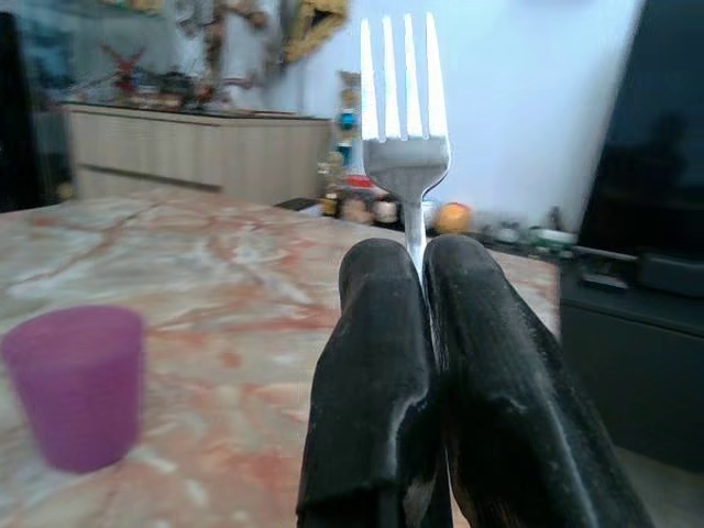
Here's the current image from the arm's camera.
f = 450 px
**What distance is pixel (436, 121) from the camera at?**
12.1 centimeters

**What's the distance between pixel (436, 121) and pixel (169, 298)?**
43.1 centimeters

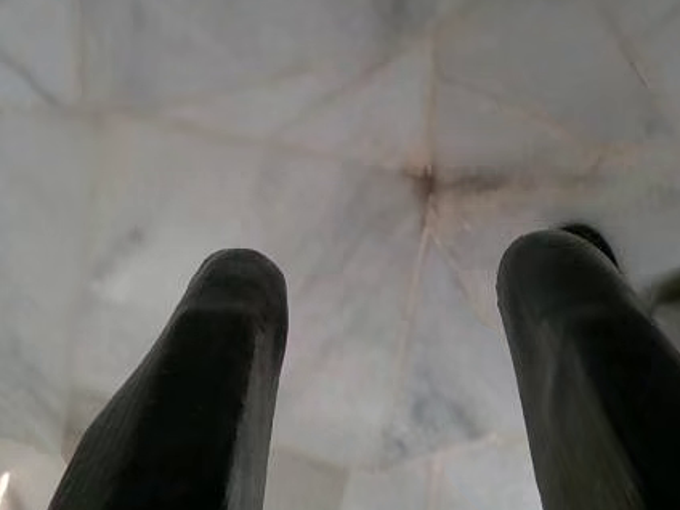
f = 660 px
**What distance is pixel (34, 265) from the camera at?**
76.0 centimeters

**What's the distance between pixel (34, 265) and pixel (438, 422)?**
49.8 centimeters

